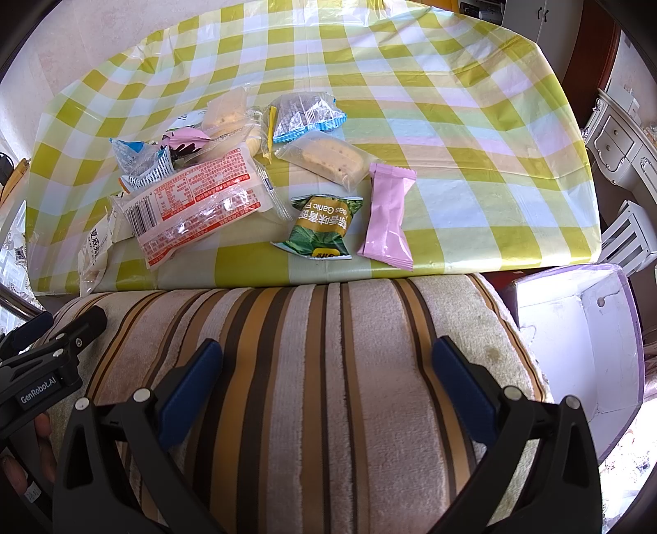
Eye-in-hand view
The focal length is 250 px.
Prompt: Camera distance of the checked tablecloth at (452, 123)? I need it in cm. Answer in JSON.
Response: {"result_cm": 25.8}

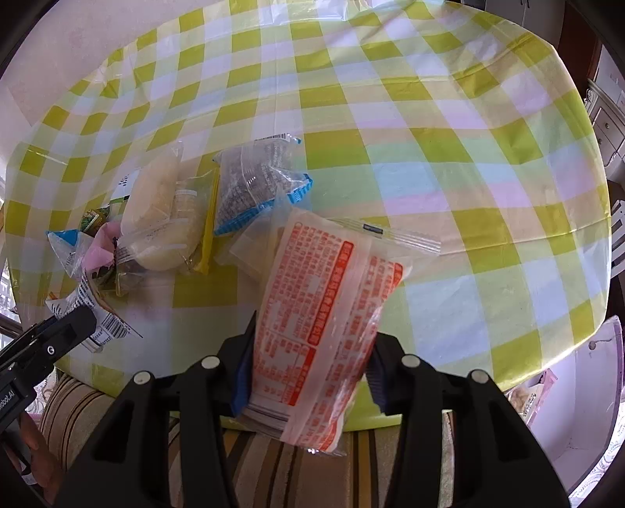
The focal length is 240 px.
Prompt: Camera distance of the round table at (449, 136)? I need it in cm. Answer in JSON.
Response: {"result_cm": 20.4}

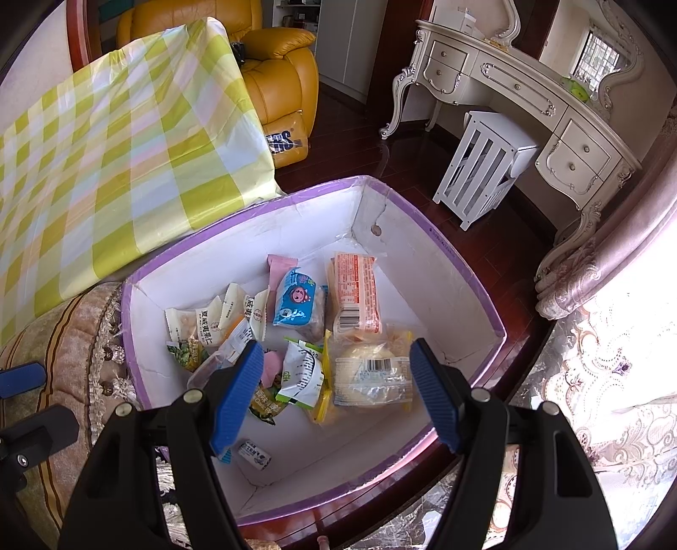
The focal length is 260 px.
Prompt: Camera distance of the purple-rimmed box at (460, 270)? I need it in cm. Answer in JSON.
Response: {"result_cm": 24.8}

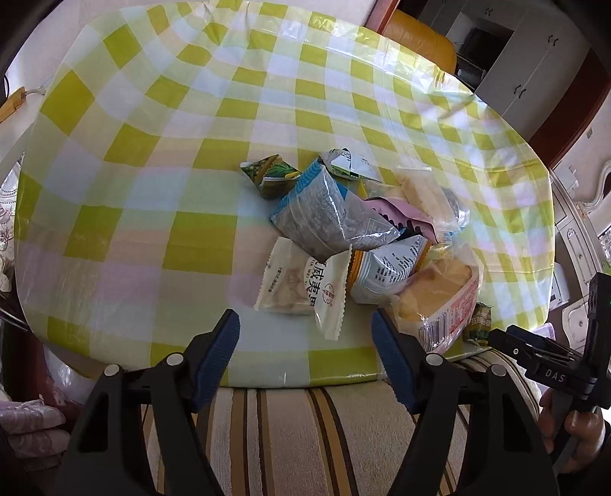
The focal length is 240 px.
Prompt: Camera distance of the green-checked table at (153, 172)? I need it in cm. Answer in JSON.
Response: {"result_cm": 19.2}

